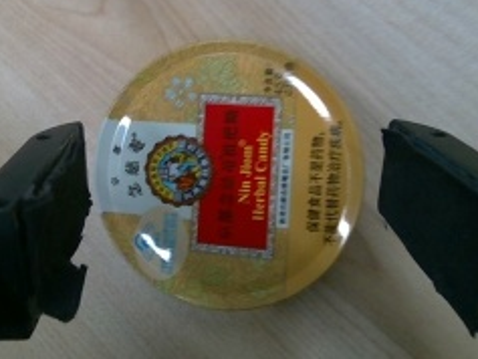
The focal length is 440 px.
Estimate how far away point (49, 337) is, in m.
0.14
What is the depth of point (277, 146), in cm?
11.1
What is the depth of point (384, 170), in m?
0.09
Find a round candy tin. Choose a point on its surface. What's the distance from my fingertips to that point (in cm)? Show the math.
Where the fingertips would meet: pixel (231, 142), depth ~ 11.2 cm
Round candy tin: pixel (230, 168), depth ~ 11.2 cm
Forward = object depth - fingertip depth = 11.2 - 11.2 = 0.0 cm
Right of the fingertips ~ 0.0 cm
Down from the fingertips ~ 0.7 cm
Total distance = sqrt(forward**2 + right**2 + down**2) = sqrt(0.0**2 + 0.0**2 + 0.7**2) = 0.7 cm
